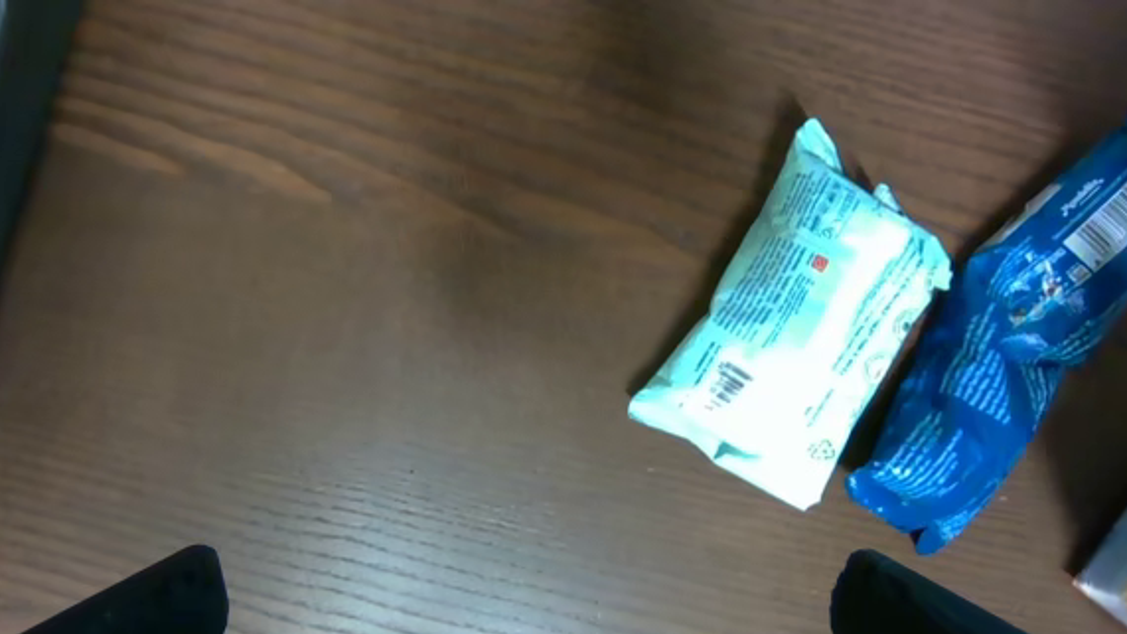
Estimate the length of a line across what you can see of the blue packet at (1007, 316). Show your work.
Real size: about 5.6 cm
Edge pixels: (956, 278), (1073, 365)
Apparent size = sqrt((1073 - 956)^2 + (365 - 278)^2) = 146 px
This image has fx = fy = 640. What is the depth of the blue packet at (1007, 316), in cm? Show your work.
Distance = focal length * real size / apparent size = 640 * 5.6 / 146 = 24.5 cm
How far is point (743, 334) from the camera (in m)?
0.239
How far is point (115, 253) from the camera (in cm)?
25.6
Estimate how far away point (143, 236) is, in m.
0.257
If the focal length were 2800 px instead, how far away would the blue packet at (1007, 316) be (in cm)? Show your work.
Distance = focal length * real size / apparent size = 2800 * 5.6 / 146 = 107.4 cm
